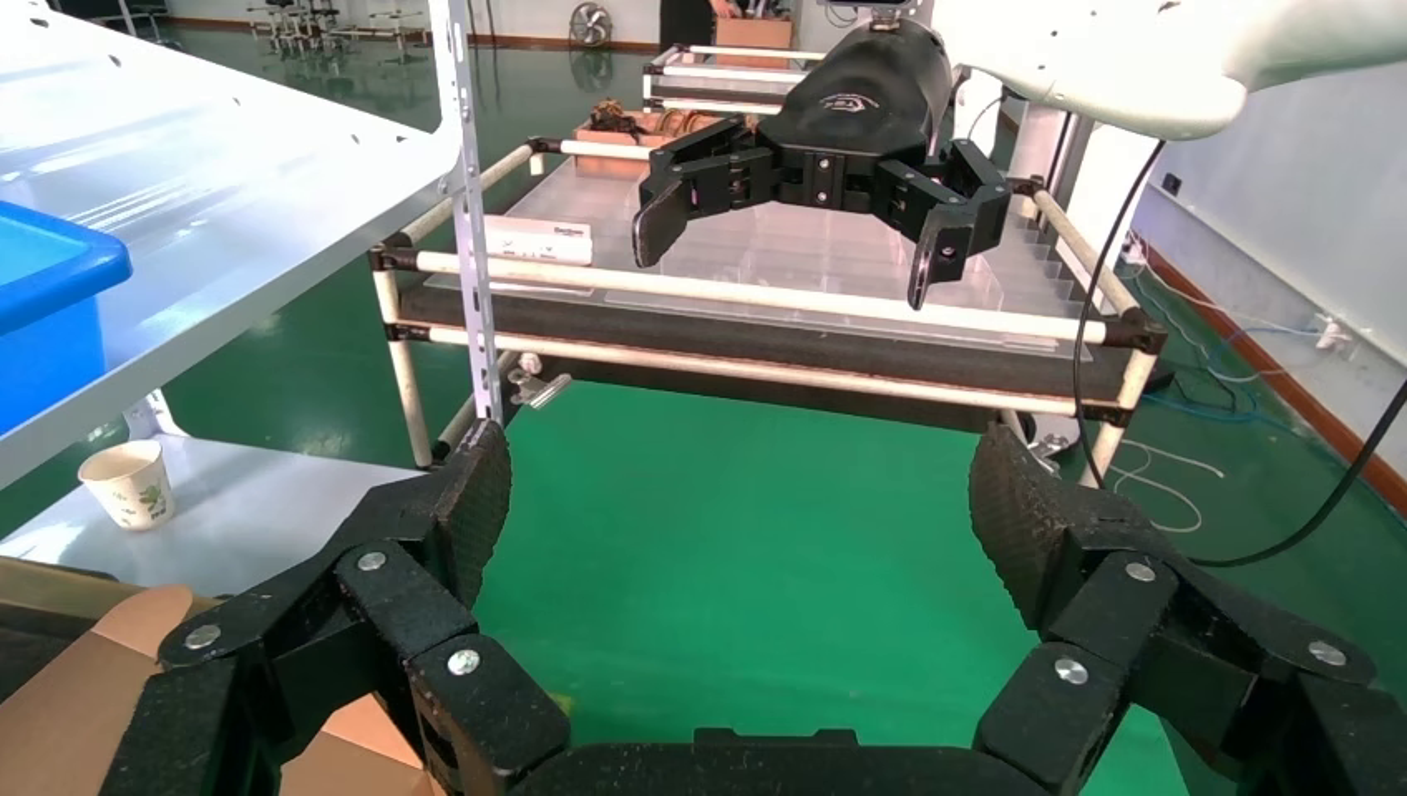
Please, the length of the paper cup? Use a full sentence. Measured end to end, the paper cup is approximately 9.6 cm.
